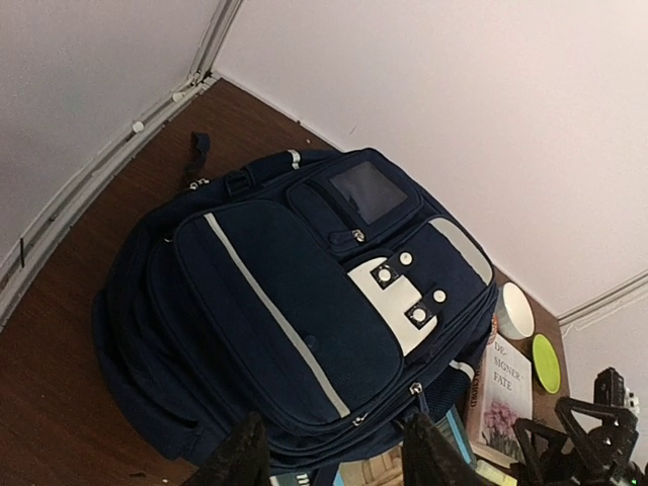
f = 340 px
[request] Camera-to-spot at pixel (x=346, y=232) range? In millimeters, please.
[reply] The spot at pixel (x=346, y=232) sits about 388 mm away.
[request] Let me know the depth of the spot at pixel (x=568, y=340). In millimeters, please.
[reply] Roughly 882 mm from the viewpoint.
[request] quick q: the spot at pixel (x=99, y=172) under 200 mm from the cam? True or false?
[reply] false
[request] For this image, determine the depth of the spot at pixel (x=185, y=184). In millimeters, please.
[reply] About 400 mm.
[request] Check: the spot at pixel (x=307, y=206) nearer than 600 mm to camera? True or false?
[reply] true
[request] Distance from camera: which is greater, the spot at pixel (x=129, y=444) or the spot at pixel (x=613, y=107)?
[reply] It would be the spot at pixel (x=613, y=107).
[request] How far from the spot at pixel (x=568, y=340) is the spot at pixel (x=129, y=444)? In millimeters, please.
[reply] 1141 mm
